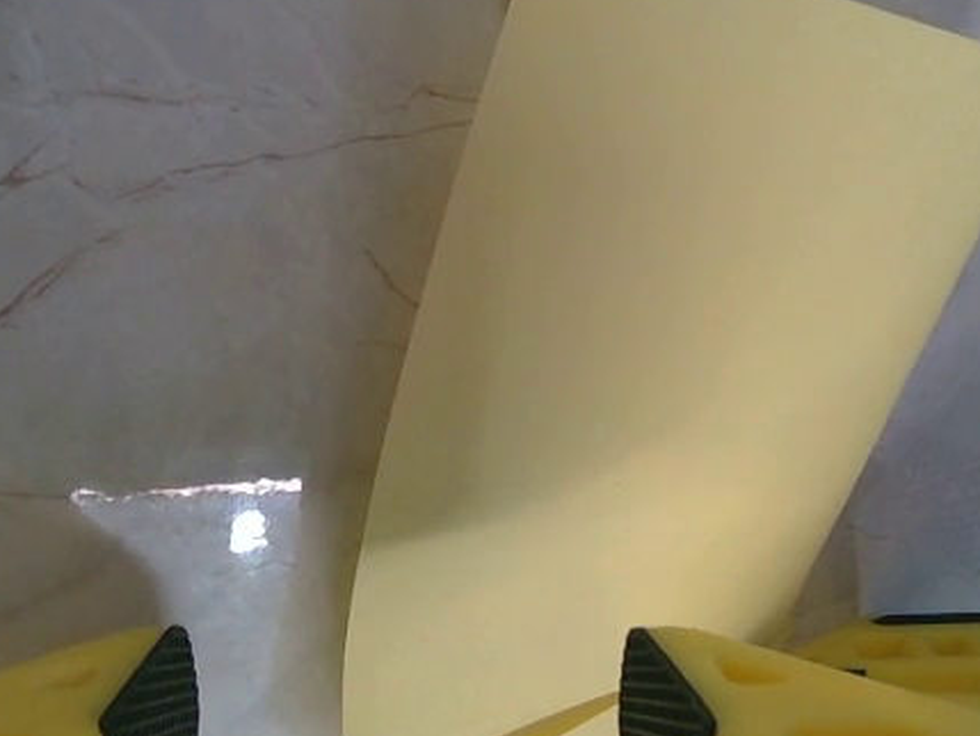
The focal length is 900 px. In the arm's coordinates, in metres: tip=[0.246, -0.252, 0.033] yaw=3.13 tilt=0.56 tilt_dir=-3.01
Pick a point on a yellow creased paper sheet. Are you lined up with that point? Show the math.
Yellow creased paper sheet: at (734, 172)
Where the gripper would land: (330, 589)
Error right in the picture ~ 0.055 m
Error up in the picture ~ 0.044 m
Picture right, in the arm's axes = (cos(yaw), sin(yaw)) = (cos(3.13), sin(3.13)) = (-1.000, 0.012)
Picture up, in the arm's axes = (-sin(yaw), cos(yaw)) = (-0.012, -1.000)
Move = error right * picture right + error up * picture up = 0.055 * (-1.000, 0.012) + 0.044 * (-0.012, -1.000) = (-0.056, -0.043) m
Target = tip + move = (0.246, -0.252) + (-0.056, -0.043) = (0.190, -0.295) m
Length of the move = sqrt((-0.056)**2 + (-0.043)**2) = 0.071 m
Lined up (within 0.02 m)? 0.071 >= 0.02, so no
